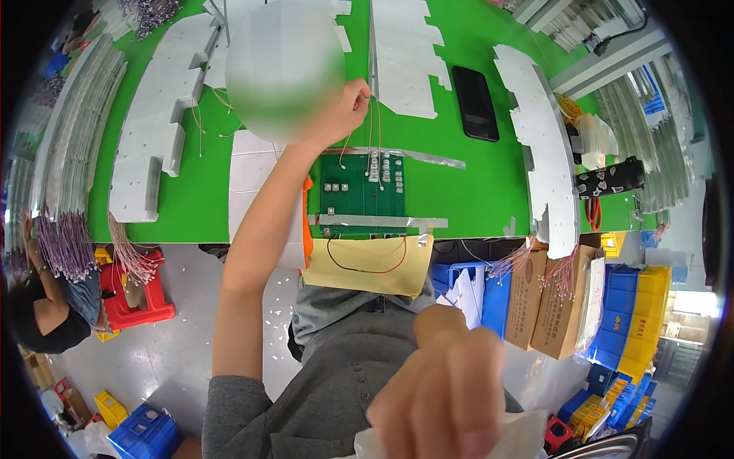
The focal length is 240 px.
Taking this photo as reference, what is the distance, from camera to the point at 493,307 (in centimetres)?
100.7

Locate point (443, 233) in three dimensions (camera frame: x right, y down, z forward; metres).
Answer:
(0.123, 0.002, 0.341)

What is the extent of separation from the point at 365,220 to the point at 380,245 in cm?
4.1

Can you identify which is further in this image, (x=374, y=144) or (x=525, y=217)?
(x=525, y=217)

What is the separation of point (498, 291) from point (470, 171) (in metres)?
0.894

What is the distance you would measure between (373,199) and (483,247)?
105.8 cm

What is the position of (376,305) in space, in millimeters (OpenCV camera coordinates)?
(29, 147, 460)

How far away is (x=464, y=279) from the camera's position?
3.232 ft

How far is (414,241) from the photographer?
0.335 metres

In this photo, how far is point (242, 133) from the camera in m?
0.291

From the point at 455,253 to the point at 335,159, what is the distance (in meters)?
0.948

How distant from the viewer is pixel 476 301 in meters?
1.077

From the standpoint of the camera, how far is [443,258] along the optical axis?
108.7 centimetres

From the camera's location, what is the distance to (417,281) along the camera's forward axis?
37.3 cm

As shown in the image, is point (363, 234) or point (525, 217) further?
point (525, 217)

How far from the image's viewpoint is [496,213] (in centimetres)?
35.7

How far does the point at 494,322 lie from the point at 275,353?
3.640 ft

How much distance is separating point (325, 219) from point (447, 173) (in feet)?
0.660

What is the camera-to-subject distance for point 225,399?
16.0 cm

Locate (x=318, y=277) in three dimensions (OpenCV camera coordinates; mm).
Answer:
(-68, 71, 364)
